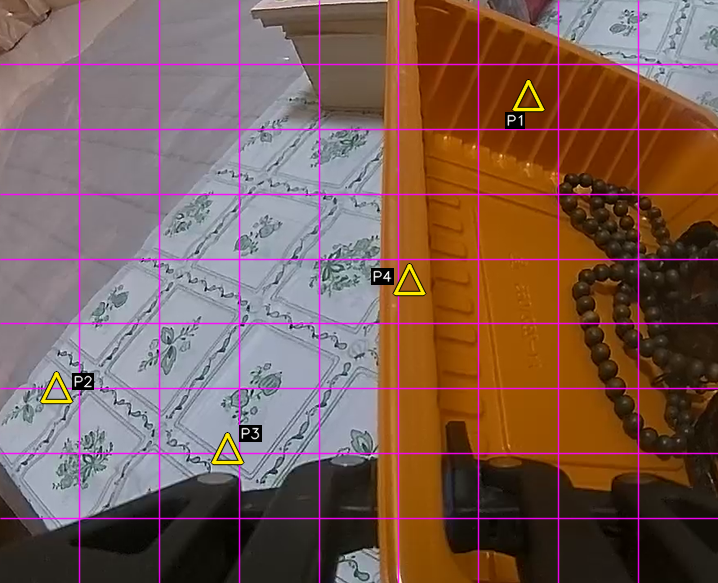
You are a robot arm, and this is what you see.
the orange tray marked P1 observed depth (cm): 28.9
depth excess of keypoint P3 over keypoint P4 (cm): 18.7
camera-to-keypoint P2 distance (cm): 40.9
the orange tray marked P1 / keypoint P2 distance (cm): 37.3
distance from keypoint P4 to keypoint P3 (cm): 22.5
